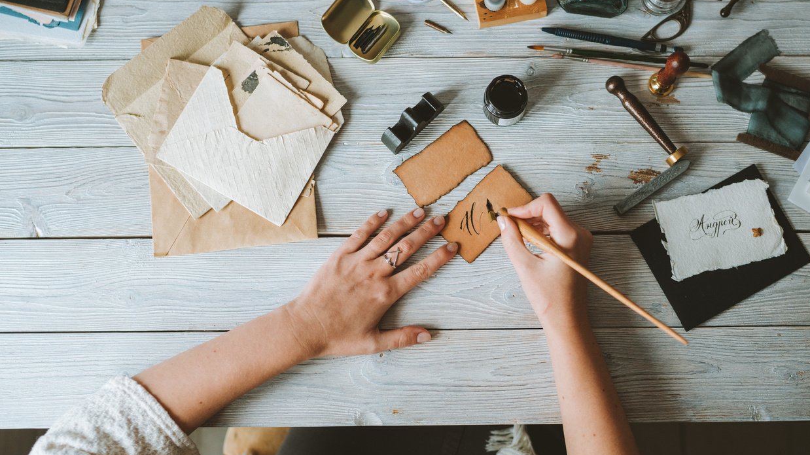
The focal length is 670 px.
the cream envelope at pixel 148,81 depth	645 millimetres
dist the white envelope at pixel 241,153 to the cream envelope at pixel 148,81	120 millimetres
